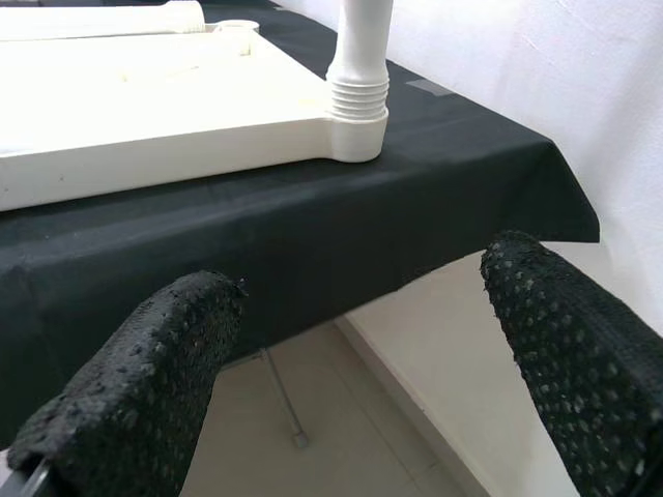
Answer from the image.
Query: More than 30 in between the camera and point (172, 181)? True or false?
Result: False
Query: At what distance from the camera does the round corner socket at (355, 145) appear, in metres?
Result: 0.318 m or so.
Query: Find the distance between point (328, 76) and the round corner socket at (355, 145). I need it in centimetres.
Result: Approximately 5.3 cm.
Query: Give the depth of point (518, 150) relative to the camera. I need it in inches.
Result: Point (518, 150) sits about 14.6 in away.
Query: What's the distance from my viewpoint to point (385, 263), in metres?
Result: Roughly 0.328 m from the viewpoint.
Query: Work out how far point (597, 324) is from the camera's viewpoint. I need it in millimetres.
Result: Looks like 67 mm.
